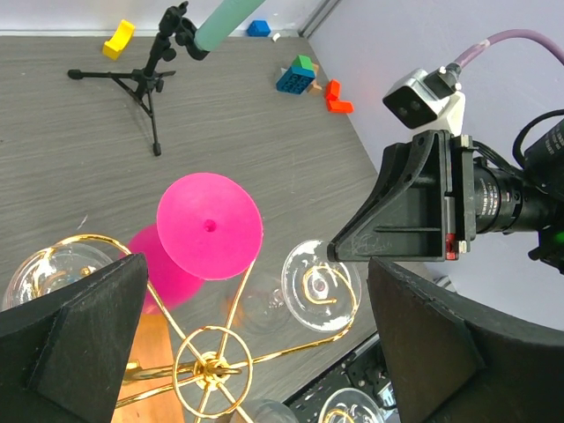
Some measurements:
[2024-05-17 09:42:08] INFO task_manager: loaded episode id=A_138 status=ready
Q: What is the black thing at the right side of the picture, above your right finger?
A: It's another robot arm's gripper.
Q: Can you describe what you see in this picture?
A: I see a gold wire rack holding clear and pink glassware in front of my dark gripper fingers, with another robot's black gripper on the right, and a small black tripod and colourful blocks on a grey wood-look surface behind.
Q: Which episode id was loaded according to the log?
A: Episode A_138
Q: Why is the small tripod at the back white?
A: The tripod isn't white; it's black.
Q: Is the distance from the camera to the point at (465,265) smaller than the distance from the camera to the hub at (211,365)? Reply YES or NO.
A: NO
